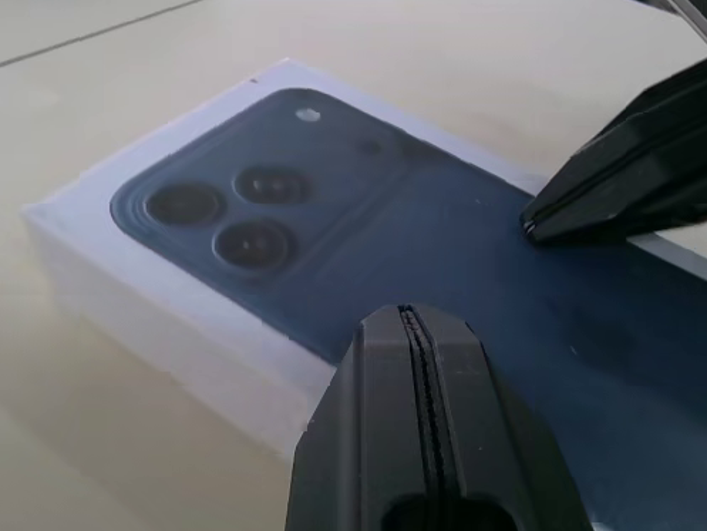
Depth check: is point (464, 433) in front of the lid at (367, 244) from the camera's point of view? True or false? True
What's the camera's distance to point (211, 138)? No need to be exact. Roughly 14 cm
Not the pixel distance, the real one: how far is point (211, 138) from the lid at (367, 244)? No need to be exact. Roughly 5 cm
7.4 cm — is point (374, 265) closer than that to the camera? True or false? False
